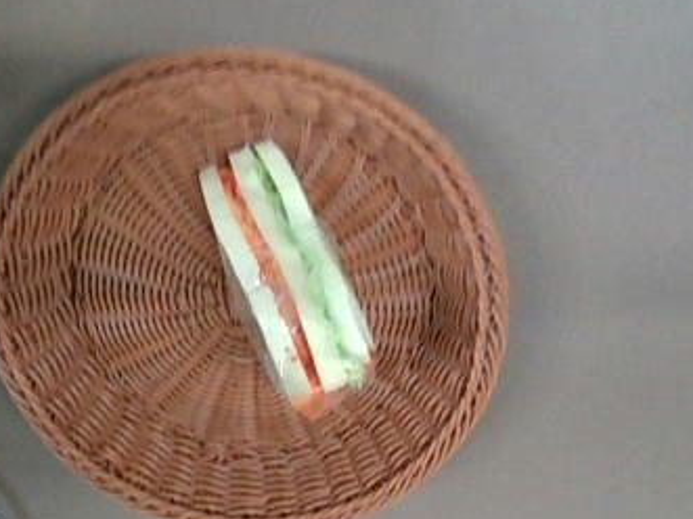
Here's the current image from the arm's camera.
**How far is the spot at pixel (685, 32) from where the picture was taken? Tell me briefly.**
The camera is 17.8 inches from the spot at pixel (685, 32).

**Measure how far the spot at pixel (685, 32) and the spot at pixel (576, 128) are from each other. Tell me briefly.**
About 2.9 inches.

**The spot at pixel (601, 492) — depth? Tell me briefly.**
21.7 inches.

**Is the gap between the camera and the spot at pixel (631, 444) smaller than 40 inches? Return a boolean.**
true

**How much distance separates the camera from the spot at pixel (181, 13)? Tell me briefly.**
Maybe 17.8 inches.

**Quick one: depth of the spot at pixel (47, 99)? Tell me briefly.**
I'd estimate 18.4 inches.

**Along the viewing direction, how far away is the spot at pixel (576, 128)? Tell me briefly.**
The spot at pixel (576, 128) sits about 18.5 inches away.

**What depth would a depth sensor at the camera report for the spot at pixel (641, 222)? Tell me briefly.**
That's 19.2 inches.

